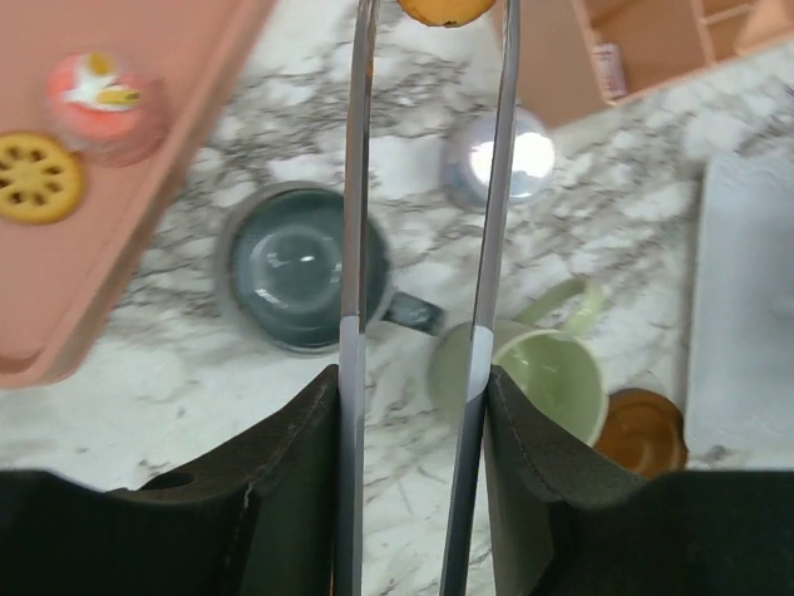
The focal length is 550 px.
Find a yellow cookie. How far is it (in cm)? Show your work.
Location: (26, 178)
Endpoints: (28, 132), (28, 223)
Span in the image = 223 - 132 = 91 px
True span ≈ 4.5 cm
Distance = focal length · true span / span in the image = 550 · 4.5 / 91 = 27.2 cm
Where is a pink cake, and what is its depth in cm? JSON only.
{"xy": [103, 93], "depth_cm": 25.5}
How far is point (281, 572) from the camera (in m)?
0.08
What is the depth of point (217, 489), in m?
0.07
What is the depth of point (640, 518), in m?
0.04
